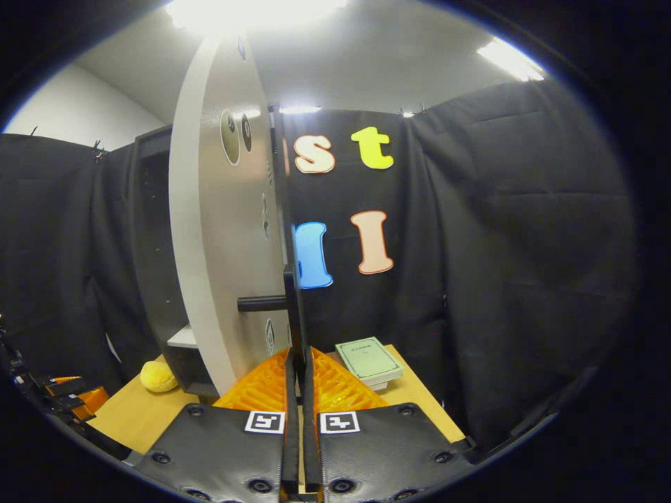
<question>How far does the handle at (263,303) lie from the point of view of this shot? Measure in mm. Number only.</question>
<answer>115</answer>
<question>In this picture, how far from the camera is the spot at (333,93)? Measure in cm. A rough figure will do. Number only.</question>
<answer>100</answer>
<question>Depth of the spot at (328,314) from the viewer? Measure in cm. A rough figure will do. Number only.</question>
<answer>99</answer>
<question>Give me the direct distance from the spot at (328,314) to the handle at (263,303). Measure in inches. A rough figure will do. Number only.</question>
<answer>36</answer>
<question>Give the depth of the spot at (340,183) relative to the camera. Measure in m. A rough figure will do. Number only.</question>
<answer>0.99</answer>
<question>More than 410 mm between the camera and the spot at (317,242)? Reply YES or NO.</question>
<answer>YES</answer>
